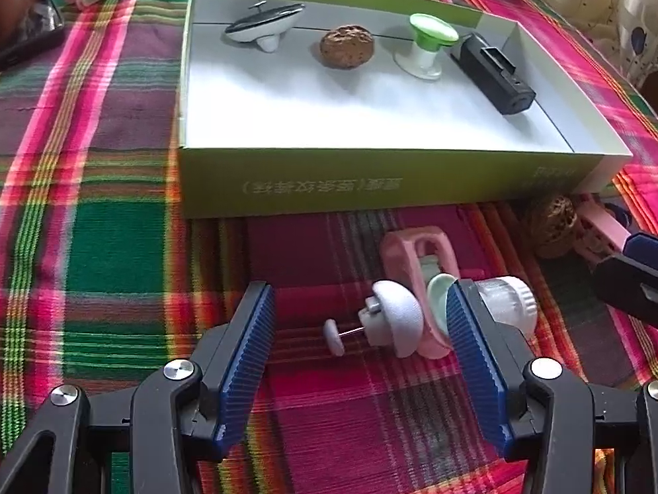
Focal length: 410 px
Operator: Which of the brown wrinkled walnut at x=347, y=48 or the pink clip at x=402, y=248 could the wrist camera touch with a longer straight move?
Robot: The brown wrinkled walnut
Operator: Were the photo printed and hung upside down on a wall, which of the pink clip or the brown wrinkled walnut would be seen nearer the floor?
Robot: The brown wrinkled walnut
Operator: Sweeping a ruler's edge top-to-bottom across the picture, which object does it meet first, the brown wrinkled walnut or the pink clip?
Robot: The brown wrinkled walnut
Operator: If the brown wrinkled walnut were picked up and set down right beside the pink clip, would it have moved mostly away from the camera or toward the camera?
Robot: Toward the camera
